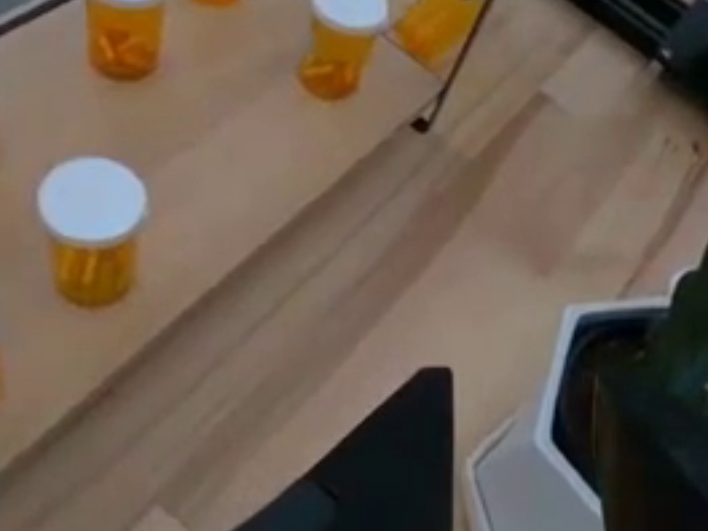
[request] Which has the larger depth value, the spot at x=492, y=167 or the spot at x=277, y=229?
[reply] the spot at x=492, y=167
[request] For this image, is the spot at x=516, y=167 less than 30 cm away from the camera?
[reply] no
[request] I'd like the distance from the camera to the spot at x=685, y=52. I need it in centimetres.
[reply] approx. 70.0 cm
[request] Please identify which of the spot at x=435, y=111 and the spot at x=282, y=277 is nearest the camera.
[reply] the spot at x=282, y=277
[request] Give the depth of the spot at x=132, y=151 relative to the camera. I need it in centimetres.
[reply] approx. 50.0 cm
